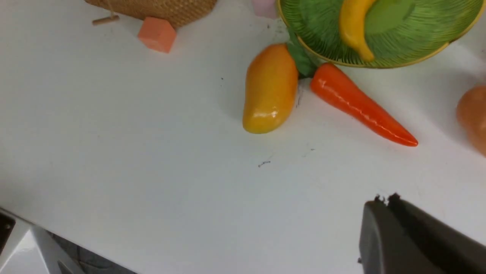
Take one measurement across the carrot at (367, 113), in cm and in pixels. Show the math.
True span ≈ 13.6 cm
Edge pixels: (315, 72), (408, 146)
Apparent span = sqrt((408 - 315)^2 + (146 - 72)^2) = 119 px
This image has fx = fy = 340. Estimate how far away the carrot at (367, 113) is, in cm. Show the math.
Depth = focal length * true span / apparent span = 340 * 13.6 / 119 = 38.9 cm
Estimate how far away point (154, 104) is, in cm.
50.1
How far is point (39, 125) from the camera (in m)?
0.540
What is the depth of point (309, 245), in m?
0.400
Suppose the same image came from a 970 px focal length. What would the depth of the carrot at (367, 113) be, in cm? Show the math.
Depth = focal length * true span / apparent span = 970 * 13.6 / 119 = 110.9 cm
